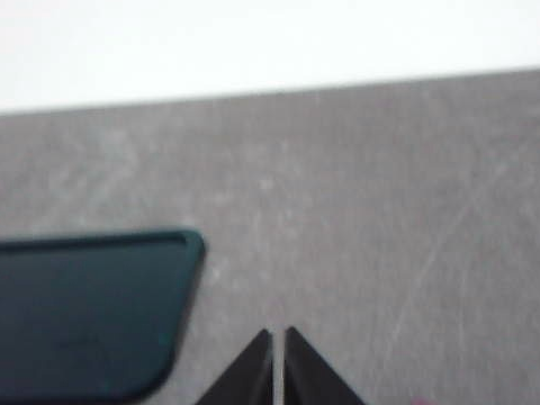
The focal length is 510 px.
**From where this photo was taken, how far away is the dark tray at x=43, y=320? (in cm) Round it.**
33 centimetres

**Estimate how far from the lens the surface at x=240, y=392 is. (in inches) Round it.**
3 inches

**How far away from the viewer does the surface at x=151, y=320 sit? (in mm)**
319 millimetres

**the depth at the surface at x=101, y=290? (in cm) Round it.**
35 centimetres

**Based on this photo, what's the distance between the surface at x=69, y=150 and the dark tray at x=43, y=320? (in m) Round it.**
0.31 metres

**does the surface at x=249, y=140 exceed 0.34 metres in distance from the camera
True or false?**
True

